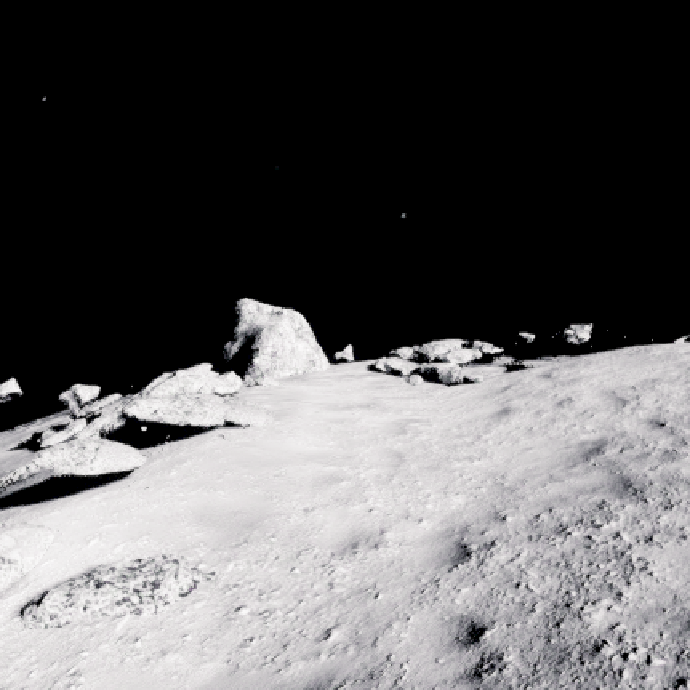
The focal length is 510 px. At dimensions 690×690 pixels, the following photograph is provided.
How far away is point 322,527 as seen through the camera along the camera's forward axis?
227 inches

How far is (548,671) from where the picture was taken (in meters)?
2.96

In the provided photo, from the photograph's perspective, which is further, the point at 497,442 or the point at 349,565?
the point at 497,442

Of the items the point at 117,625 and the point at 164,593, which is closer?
the point at 117,625

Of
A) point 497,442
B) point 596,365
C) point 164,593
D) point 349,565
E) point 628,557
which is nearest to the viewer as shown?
point 628,557

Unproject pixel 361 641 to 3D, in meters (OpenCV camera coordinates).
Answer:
(0.15, 2.10, 3.86)

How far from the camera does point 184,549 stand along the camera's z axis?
535cm

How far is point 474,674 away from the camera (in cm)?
313

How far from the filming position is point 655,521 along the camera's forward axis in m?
4.51

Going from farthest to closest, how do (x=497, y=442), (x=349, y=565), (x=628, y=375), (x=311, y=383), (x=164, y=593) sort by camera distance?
1. (x=311, y=383)
2. (x=628, y=375)
3. (x=497, y=442)
4. (x=349, y=565)
5. (x=164, y=593)

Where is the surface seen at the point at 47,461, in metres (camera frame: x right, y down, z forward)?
(-3.38, 1.33, 6.59)

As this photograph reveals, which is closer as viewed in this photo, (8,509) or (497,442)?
(8,509)

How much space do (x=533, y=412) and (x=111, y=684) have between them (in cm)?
771

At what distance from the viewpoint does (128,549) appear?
5.38m

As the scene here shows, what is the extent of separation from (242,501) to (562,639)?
155 inches

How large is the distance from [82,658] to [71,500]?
3118 millimetres

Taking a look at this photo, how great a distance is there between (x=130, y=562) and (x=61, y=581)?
56 cm

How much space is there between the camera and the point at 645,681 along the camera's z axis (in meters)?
2.66

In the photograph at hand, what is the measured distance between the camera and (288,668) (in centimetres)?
378

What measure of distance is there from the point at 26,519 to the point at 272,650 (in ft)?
12.7

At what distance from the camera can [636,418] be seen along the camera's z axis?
8102 mm

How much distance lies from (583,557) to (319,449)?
14.6 feet

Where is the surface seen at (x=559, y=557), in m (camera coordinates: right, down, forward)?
(1.83, 1.79, 4.28)
